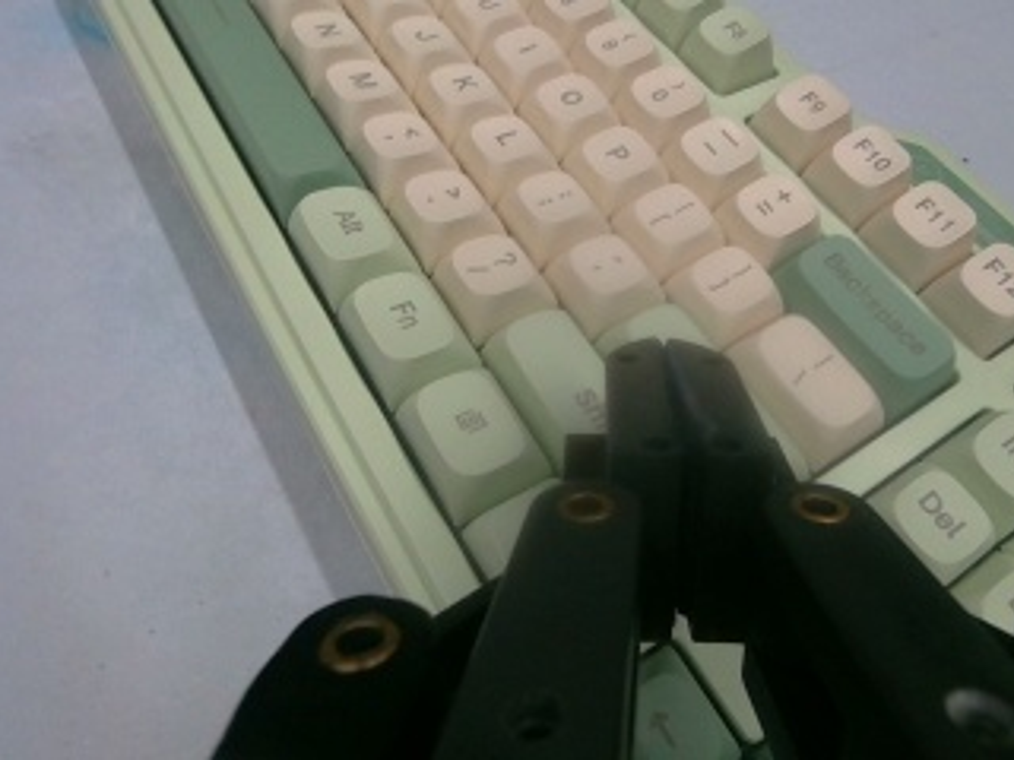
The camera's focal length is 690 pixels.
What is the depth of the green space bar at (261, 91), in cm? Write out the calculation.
True span ≈ 1.8 cm
Edges: (218, 116), (293, 74)
Span in the image = sqrt((293 - 218)^2 + (116 - 74)^2) = 86 px
Distance = focal length * true span / span in the image = 690 * 1.8 / 86 = 14.4 cm
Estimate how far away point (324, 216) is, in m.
0.126
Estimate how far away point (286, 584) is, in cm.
11.8
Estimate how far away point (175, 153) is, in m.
0.142
